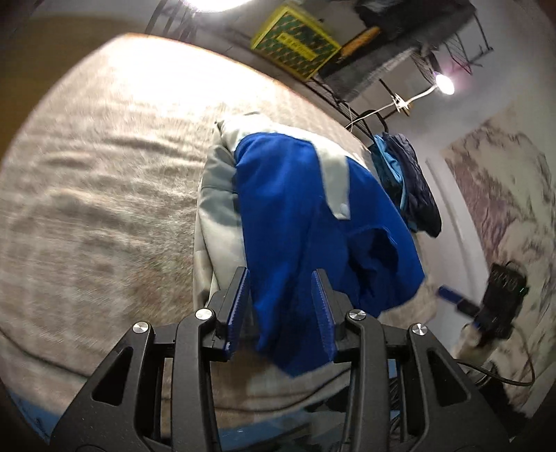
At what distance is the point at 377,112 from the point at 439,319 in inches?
54.26

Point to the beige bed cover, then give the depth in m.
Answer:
(103, 173), 0.149 m

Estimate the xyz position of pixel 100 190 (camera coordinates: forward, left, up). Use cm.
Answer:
(14.3, 16.3, 2.7)

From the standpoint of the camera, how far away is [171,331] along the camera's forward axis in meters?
0.069

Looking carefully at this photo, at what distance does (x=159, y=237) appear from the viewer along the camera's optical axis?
0.169 metres

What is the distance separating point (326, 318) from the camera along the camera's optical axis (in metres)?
0.079

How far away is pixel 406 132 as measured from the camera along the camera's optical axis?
137.1cm

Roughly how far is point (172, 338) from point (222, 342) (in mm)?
20

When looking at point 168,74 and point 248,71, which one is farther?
point 248,71

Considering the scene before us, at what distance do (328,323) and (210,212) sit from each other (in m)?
0.129

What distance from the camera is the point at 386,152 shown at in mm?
594

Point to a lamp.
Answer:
[445,84]

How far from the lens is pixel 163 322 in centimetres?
14.0

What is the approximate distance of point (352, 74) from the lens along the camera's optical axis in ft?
2.399

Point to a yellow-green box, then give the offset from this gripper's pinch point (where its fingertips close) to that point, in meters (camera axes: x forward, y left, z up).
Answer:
[295,45], offset (0.560, -0.070, 0.782)

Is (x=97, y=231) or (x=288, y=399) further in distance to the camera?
(x=288, y=399)

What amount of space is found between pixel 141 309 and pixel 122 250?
0.165ft

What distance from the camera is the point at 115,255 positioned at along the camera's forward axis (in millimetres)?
136

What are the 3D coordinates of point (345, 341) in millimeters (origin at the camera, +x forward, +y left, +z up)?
(67, -24, -45)

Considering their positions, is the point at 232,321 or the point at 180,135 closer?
the point at 232,321
